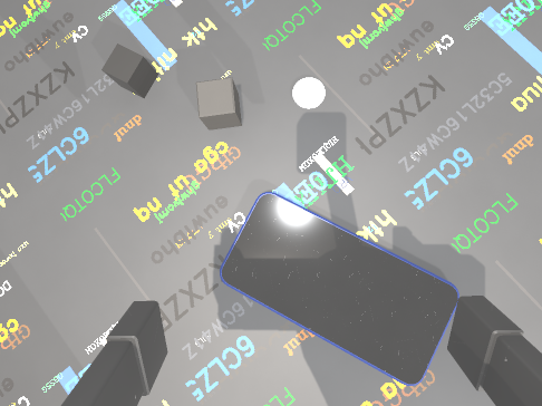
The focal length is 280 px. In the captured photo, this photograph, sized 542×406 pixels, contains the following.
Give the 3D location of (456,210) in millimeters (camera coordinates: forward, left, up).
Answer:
(195, -132, -5)

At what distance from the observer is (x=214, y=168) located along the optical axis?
0.21 metres

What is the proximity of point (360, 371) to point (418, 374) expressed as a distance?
0.04 meters

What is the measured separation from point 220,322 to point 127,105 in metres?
0.18

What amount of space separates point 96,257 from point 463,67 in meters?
0.31

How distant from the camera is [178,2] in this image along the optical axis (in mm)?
230

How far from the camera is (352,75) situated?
0.21 metres

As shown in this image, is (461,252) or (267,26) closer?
(461,252)

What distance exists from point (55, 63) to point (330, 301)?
11.39 inches

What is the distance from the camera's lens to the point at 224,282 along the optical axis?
0.20m

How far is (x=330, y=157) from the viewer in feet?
0.68

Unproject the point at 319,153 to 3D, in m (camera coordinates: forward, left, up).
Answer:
(0.207, -0.036, 0.037)

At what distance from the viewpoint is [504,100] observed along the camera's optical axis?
200 mm

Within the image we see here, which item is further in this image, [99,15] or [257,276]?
[99,15]

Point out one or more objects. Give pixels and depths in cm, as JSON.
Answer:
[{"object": "coin", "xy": [309, 93], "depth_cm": 21.1}, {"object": "phone", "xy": [340, 287], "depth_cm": 18.7}, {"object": "cube", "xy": [131, 70], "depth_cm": 20.1}]

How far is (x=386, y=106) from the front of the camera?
0.679ft

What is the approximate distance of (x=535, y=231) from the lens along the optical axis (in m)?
0.19

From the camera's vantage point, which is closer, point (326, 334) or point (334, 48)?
point (326, 334)
